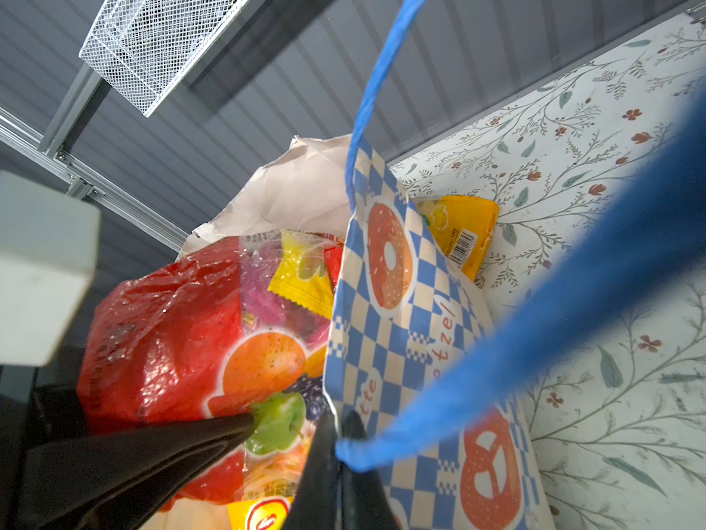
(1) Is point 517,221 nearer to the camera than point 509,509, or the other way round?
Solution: point 509,509
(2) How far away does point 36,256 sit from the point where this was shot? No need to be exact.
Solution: 6 cm
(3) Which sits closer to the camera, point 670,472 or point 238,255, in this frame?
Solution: point 238,255
